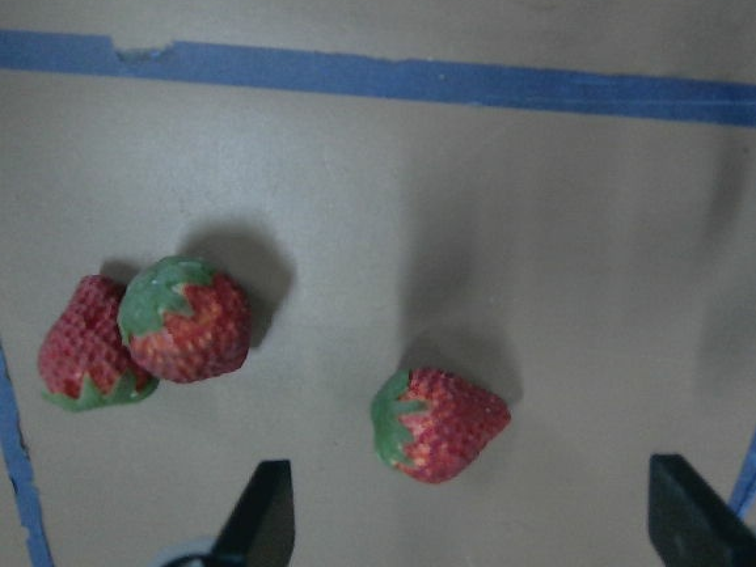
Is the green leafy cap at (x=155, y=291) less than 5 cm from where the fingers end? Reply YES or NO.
NO
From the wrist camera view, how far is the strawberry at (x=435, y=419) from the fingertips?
1.7 cm
